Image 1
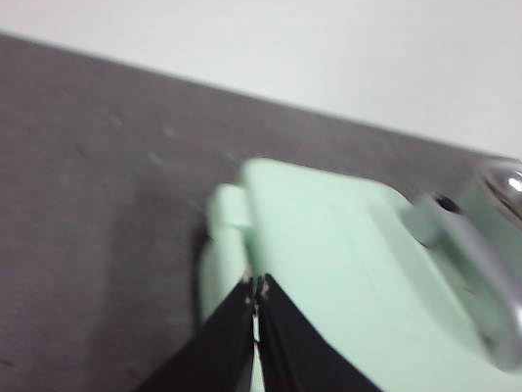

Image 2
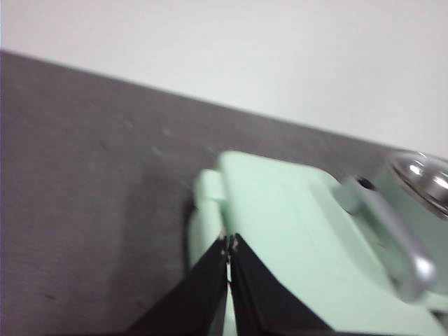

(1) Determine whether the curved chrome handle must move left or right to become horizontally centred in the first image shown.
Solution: left
